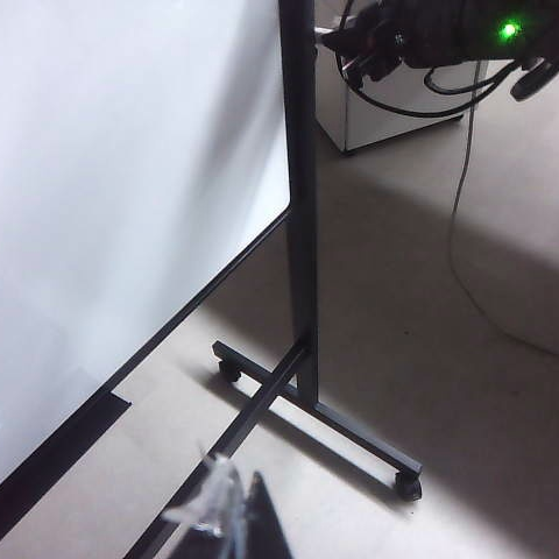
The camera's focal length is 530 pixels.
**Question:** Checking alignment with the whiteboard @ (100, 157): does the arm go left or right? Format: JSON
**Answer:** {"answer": "left"}

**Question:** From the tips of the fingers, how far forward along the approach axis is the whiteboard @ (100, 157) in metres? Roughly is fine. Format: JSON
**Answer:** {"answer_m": 0.32}

